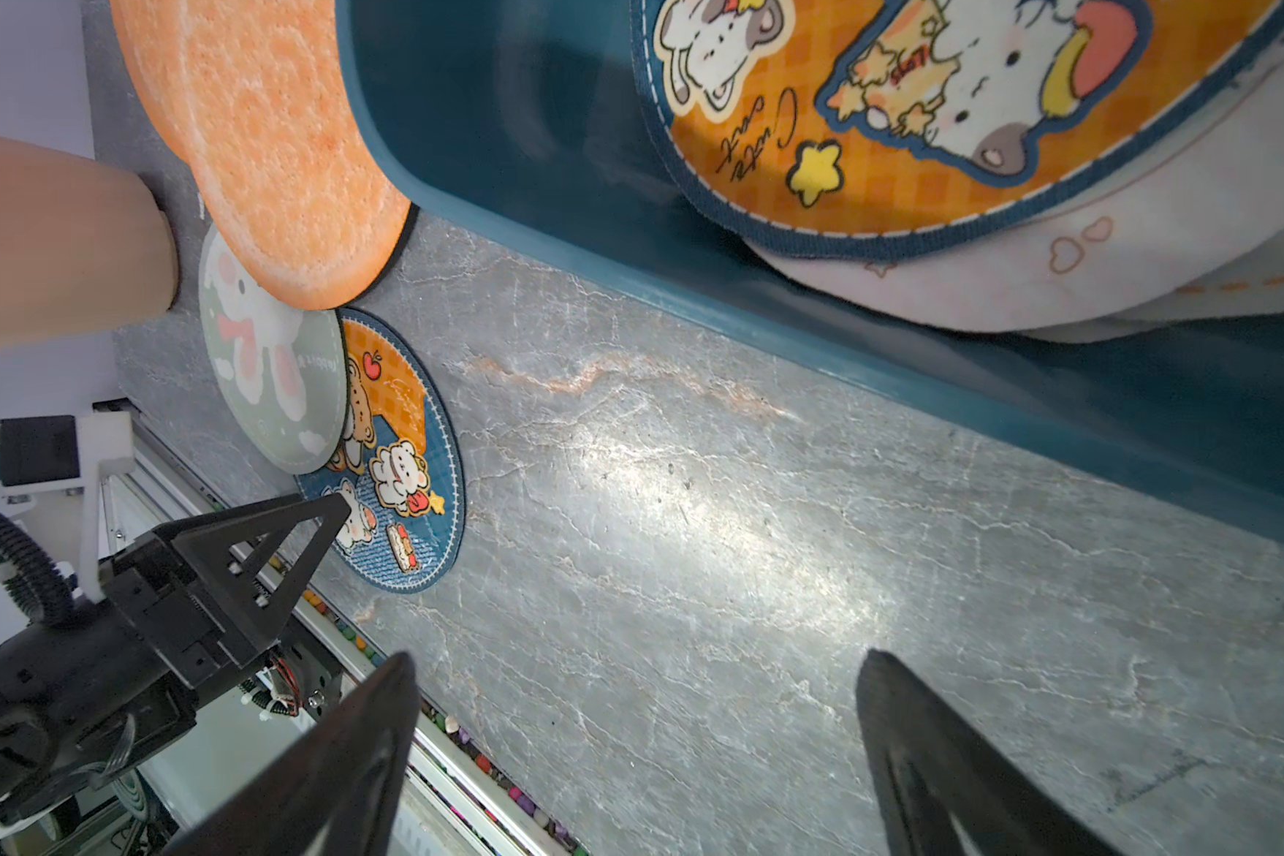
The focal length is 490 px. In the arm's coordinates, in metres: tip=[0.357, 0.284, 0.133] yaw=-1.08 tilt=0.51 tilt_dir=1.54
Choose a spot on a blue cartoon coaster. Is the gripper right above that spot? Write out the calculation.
Blue cartoon coaster: at (395, 464)
Going straight down, the gripper lands at: (762, 481)
Gap right in the image: about -0.222 m
Gap up in the image: about -0.028 m (measured parallel to the ground, though from here the point appears above the landing spot)
Image right, in the arm's axes = (cos(yaw), sin(yaw)) = (cos(-1.08), sin(-1.08)) = (0.471, -0.882)
Image up, in the arm's axes = (-sin(yaw), cos(yaw)) = (0.882, 0.471)
Move = gap right * image right + gap up * image up = -0.222 * (0.471, -0.882) + (-0.028) * (0.882, 0.471) = (-0.129, 0.183) m
Goal = tip + move = (0.357, 0.284) + (-0.129, 0.183) = (0.228, 0.467) m
Length of the move = sqrt((-0.129)^2 + 0.183^2) = 0.224 m
Lined up (within 0.02 m)? 0.224 >= 0.02, so no
